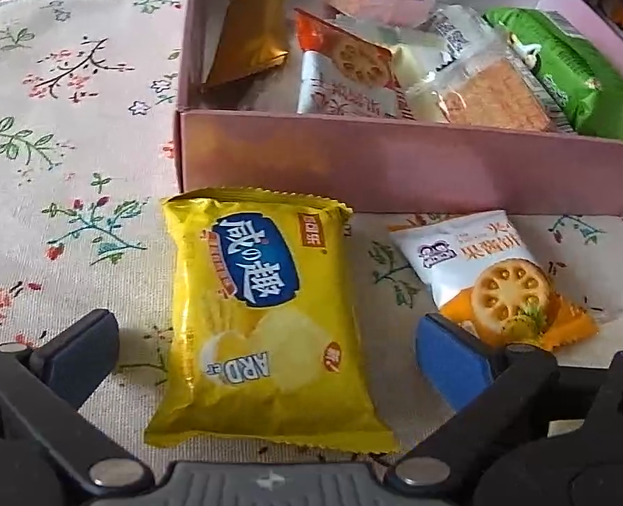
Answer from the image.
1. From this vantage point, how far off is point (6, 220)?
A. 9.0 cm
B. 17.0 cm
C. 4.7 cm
B. 17.0 cm
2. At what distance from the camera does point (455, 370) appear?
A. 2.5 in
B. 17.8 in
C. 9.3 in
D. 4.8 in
D. 4.8 in
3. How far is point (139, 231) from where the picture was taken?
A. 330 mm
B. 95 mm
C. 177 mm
C. 177 mm
